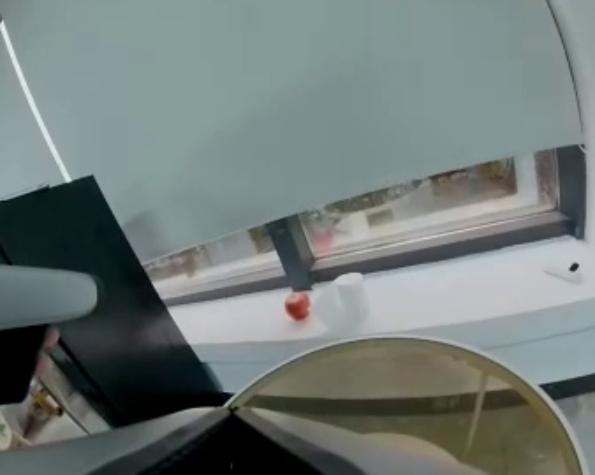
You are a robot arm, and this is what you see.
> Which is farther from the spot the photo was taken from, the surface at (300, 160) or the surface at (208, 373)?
the surface at (208, 373)
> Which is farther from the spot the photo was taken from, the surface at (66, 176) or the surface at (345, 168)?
the surface at (66, 176)
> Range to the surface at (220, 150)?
772 millimeters
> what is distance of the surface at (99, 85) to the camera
753 millimeters
